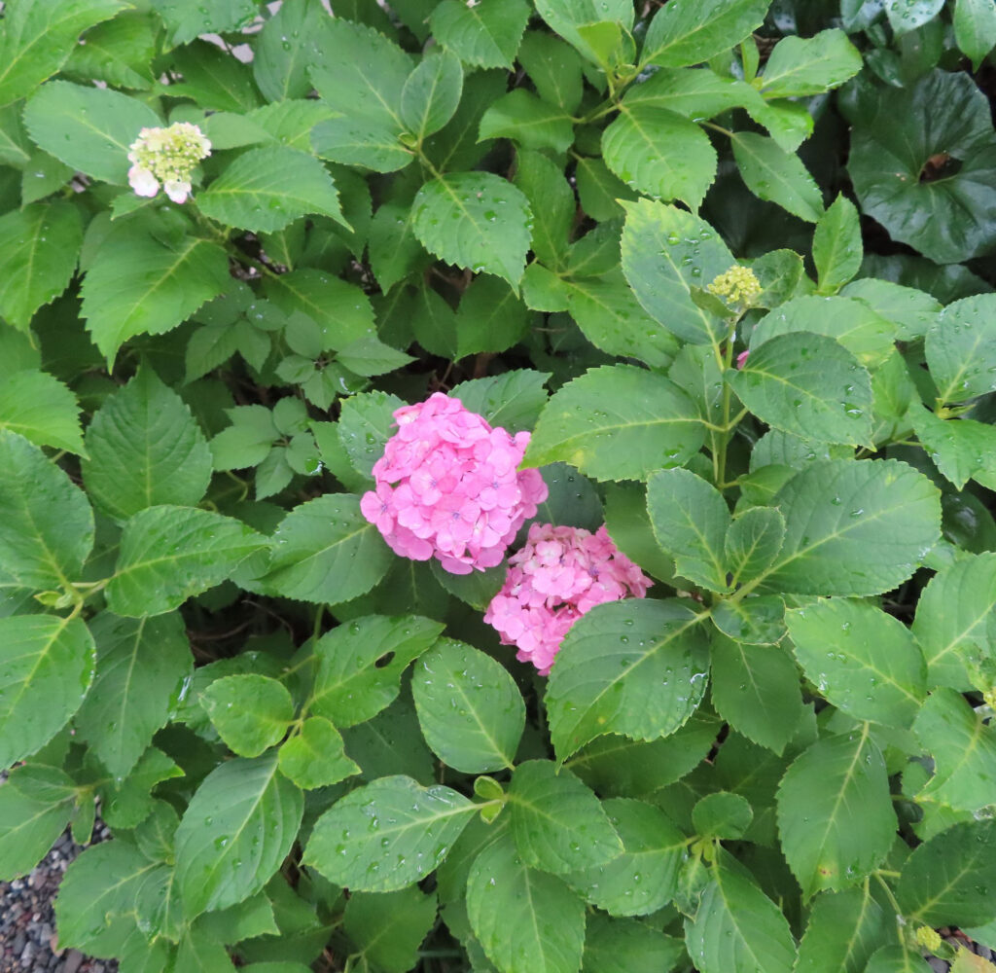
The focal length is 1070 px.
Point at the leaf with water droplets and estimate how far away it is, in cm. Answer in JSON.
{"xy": [387, 834], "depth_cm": 79.3}
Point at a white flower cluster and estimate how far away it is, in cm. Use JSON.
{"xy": [166, 160], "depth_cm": 83.9}
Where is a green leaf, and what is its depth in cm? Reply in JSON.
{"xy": [617, 424], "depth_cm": 76.8}
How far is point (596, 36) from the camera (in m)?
0.876
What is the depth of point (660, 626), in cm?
76.9
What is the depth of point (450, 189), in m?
0.938
